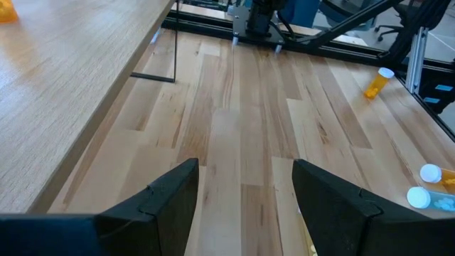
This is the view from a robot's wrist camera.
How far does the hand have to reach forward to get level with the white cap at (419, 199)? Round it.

15 centimeters

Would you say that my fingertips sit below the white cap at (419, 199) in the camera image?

no

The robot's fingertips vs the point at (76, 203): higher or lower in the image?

higher

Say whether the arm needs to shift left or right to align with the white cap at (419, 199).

right

